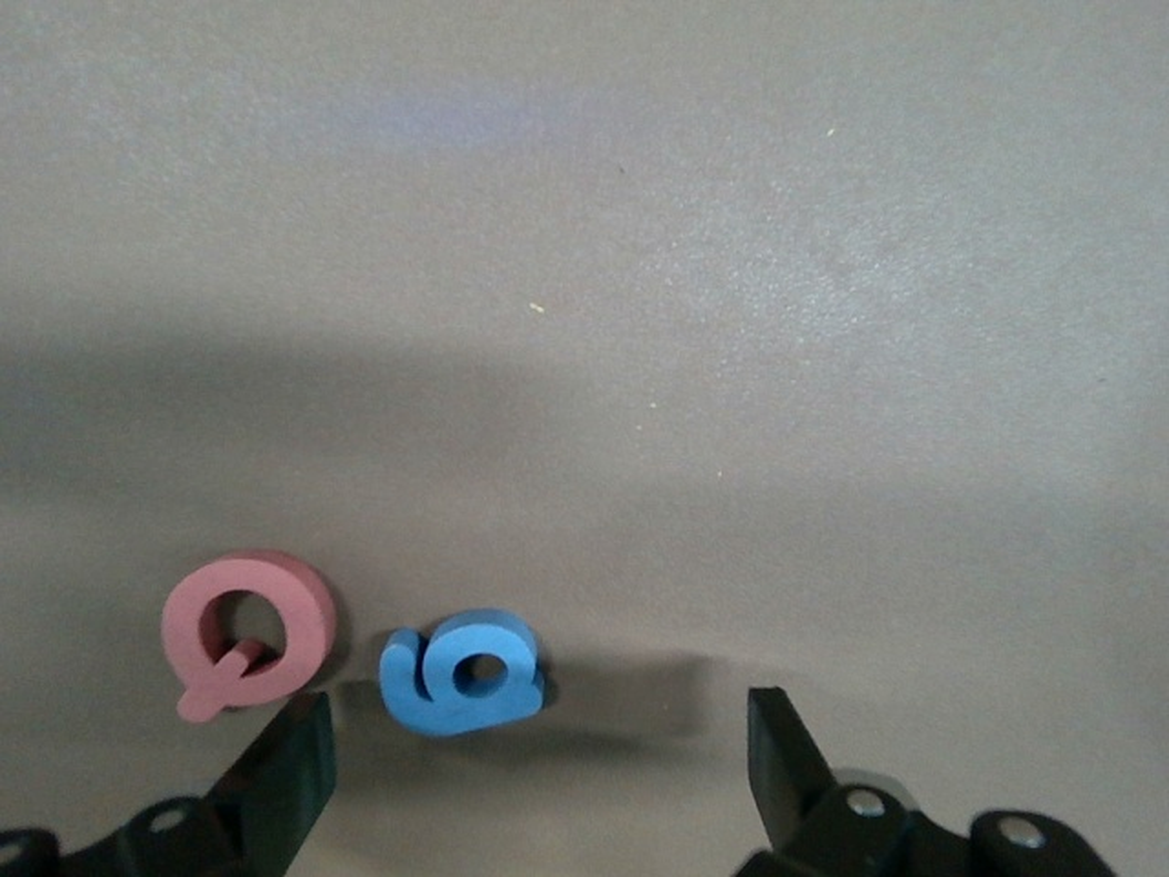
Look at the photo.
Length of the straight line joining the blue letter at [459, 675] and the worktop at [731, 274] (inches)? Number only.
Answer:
4.1
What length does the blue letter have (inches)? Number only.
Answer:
1.3
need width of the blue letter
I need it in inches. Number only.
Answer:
0.9
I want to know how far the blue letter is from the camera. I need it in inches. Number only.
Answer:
6.0
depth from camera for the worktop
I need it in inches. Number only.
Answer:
5.9
